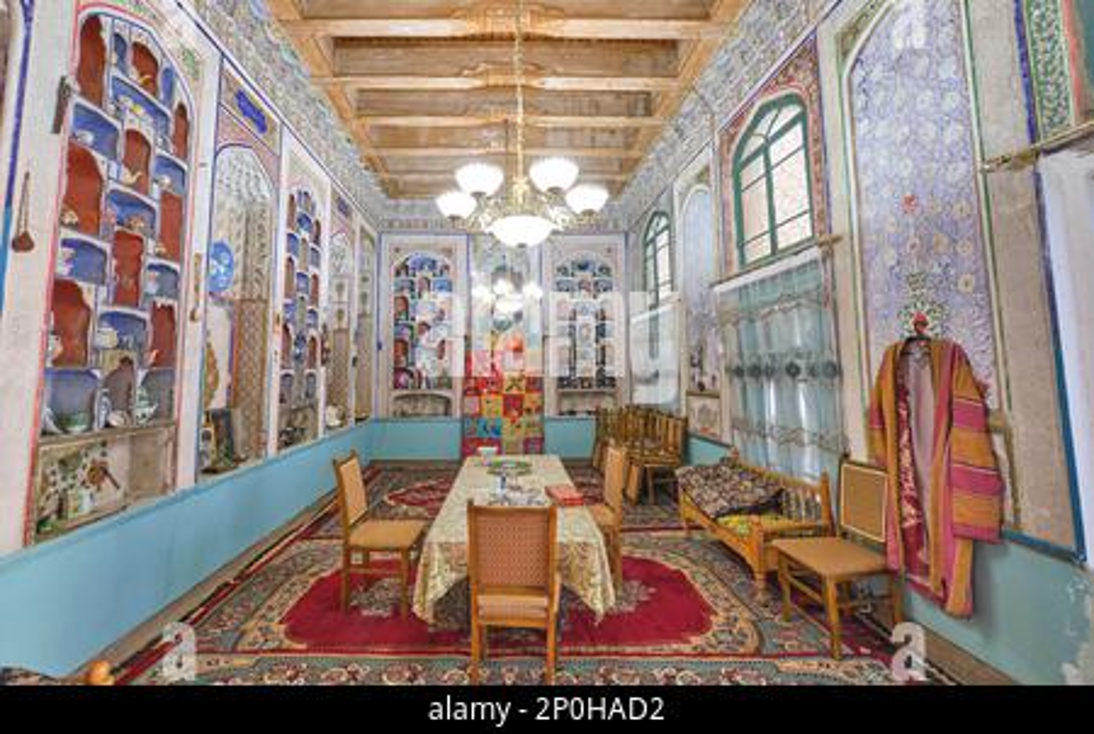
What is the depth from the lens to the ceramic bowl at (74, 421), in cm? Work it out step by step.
Edge pixels: (55, 423), (89, 419)
True size across the line of sight ≈ 18.7 cm
Size in the image = √((89 − 55)² + (423 − 419)²) = 34 px
Focal length ≈ 460 px
Depth = focal length × true size / size in the image = 460 × 18.7 / 34 = 253.0 cm
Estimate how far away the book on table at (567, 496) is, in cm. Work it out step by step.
Edge pixels: (547, 495), (583, 495)
True size across the line of sight ≈ 24.7 cm
Size in the image = 583 − 547 = 36 px
Depth = focal length × true size / size in the image = 460 × 24.7 / 36 = 315.6 cm
